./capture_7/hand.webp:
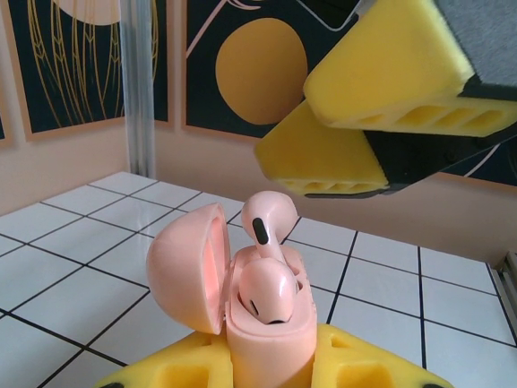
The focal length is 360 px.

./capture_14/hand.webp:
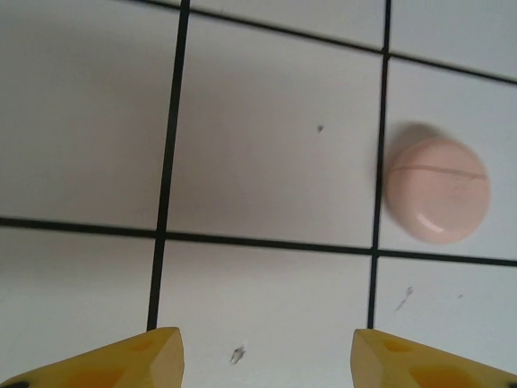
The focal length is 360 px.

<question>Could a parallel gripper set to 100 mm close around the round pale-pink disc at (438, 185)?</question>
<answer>yes</answer>
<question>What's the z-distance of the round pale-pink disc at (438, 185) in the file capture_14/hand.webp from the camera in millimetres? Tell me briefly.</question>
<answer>157 mm, roughly.</answer>
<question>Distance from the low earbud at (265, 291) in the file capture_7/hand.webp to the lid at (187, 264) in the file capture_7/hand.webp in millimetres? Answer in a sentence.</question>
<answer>It's about 17 mm.</answer>
